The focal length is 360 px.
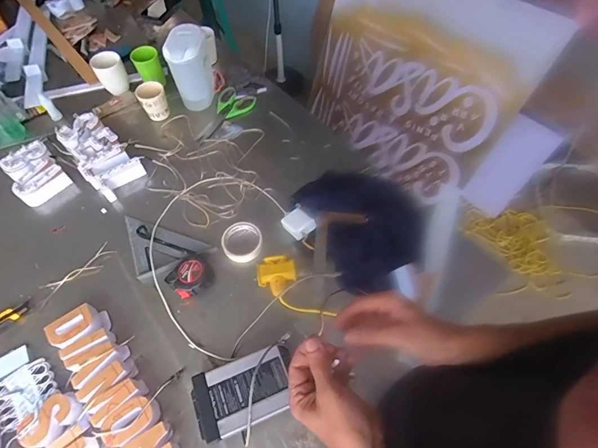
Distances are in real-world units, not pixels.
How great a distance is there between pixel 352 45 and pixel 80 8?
1.118 meters

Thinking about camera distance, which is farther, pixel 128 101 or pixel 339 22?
pixel 339 22

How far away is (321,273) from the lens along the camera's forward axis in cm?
76.2

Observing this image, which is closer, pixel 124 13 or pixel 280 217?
pixel 280 217

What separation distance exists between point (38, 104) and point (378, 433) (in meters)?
1.208

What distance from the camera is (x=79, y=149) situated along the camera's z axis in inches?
37.12

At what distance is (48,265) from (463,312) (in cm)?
90.2

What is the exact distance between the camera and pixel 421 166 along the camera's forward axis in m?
1.650

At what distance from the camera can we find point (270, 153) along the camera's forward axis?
38.89 inches

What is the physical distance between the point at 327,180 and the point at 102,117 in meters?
0.713

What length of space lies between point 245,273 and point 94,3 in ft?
4.230

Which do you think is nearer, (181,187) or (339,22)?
(181,187)

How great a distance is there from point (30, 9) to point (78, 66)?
348mm

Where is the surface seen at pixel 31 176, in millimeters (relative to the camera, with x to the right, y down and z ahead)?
(-671, -119, 896)

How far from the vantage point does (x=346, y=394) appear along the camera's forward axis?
1.203ft

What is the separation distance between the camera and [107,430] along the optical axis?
0.599 m

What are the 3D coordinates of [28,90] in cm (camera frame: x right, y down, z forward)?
(-78.8, -38.8, 104.3)

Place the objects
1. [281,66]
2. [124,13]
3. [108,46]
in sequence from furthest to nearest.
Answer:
[281,66], [124,13], [108,46]

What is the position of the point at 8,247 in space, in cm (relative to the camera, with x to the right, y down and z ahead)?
(-66.5, 5.4, 81.9)

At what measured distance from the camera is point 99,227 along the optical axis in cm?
84.3

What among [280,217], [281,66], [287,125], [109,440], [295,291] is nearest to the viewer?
[109,440]

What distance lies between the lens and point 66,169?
91.2 centimetres

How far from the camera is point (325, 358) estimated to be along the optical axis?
0.387 meters
